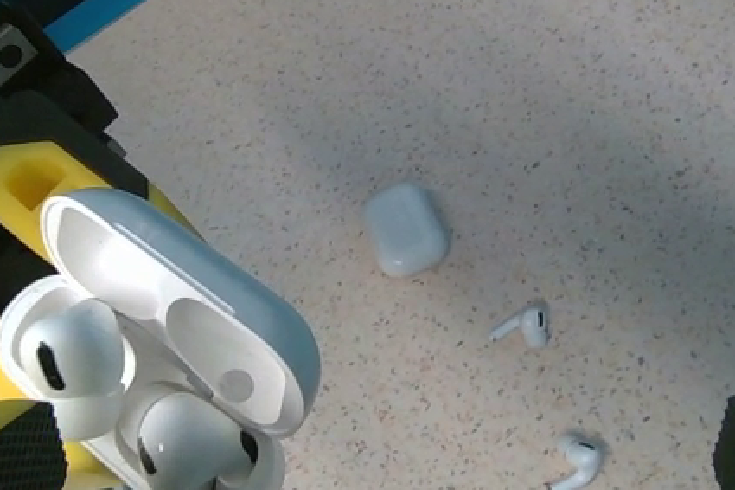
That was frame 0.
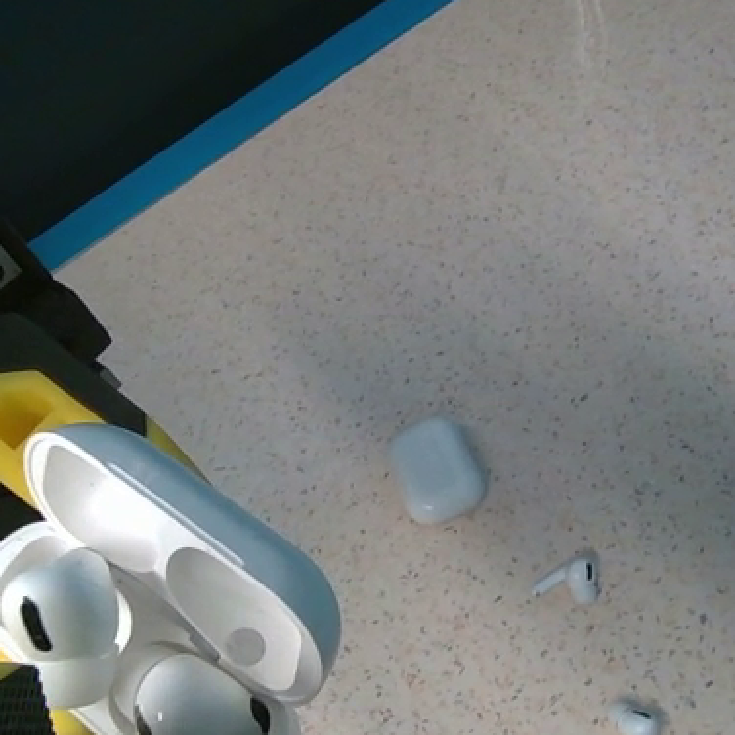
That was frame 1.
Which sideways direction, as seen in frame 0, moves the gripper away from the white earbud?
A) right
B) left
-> B) left
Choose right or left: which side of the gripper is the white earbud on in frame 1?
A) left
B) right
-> B) right
